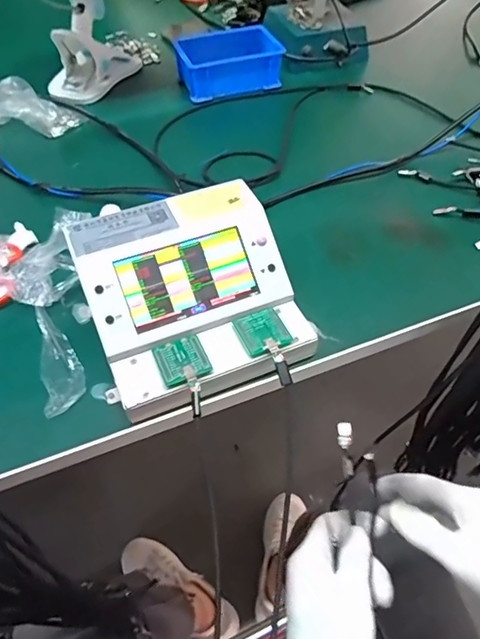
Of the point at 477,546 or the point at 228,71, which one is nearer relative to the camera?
the point at 477,546

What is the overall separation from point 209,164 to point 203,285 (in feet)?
0.797

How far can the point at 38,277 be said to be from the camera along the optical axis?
0.464 metres

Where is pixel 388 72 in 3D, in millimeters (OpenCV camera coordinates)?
(344, -575, 1148)

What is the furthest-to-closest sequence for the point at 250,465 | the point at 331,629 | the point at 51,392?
the point at 250,465
the point at 51,392
the point at 331,629

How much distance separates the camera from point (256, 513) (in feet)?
3.678

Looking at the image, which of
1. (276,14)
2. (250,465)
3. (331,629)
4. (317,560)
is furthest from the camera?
(250,465)

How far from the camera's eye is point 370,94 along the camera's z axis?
718 mm

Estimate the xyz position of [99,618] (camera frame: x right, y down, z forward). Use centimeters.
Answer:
(-14.4, 30.7, 49.5)

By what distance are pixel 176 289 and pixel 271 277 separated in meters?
0.084

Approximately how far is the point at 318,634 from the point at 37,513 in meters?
0.666

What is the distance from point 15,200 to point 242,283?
33.2 centimetres

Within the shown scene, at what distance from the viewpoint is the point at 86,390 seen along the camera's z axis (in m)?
0.406

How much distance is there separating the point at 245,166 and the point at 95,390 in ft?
1.134

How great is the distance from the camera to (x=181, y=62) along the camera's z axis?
707 millimetres

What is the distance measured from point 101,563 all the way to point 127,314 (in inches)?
27.86

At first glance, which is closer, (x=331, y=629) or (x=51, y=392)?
(x=331, y=629)

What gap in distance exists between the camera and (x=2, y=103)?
2.077 feet

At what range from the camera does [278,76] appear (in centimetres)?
75.1

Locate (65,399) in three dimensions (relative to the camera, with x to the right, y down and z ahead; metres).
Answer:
(-0.142, 0.066, 0.397)

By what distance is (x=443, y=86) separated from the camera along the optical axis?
3.604 ft

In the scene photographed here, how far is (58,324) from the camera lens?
0.455 metres
